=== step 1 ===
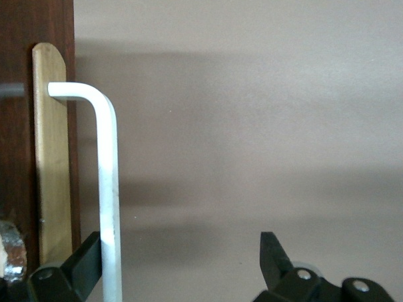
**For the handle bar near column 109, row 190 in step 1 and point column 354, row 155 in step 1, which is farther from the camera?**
point column 354, row 155 in step 1

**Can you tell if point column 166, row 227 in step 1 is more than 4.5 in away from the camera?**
Yes

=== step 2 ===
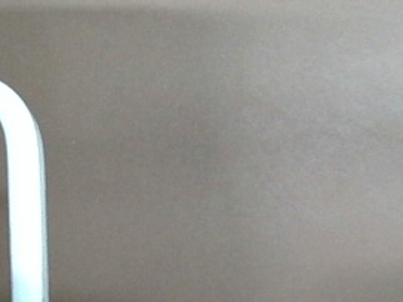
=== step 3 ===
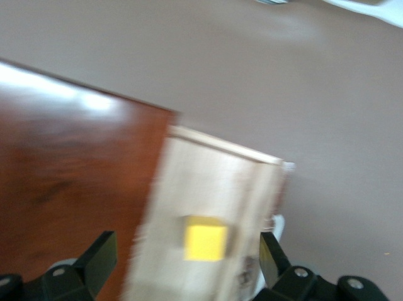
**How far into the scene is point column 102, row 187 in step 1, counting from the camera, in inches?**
5.2

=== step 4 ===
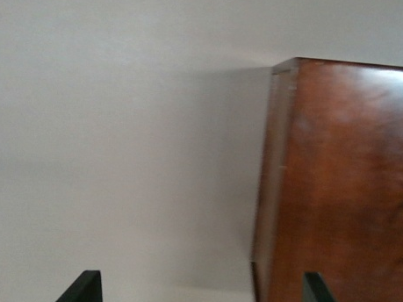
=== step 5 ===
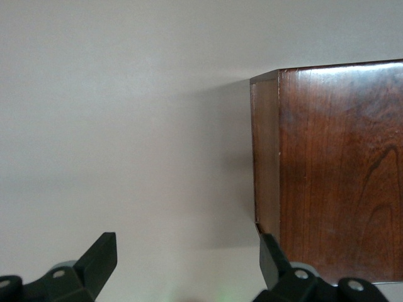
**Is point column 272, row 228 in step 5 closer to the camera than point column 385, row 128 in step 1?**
No

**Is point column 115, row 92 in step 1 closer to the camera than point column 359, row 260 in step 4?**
Yes

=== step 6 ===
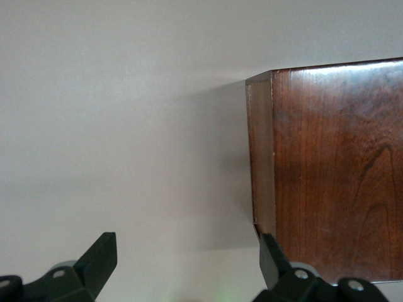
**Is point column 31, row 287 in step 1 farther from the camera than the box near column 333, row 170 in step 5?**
No

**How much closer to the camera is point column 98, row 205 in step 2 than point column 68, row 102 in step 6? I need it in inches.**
10.2

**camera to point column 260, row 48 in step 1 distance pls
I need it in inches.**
11.0

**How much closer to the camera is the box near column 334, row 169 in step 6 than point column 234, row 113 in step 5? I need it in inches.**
7.6

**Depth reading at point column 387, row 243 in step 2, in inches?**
11.4

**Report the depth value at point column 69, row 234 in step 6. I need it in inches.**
24.2

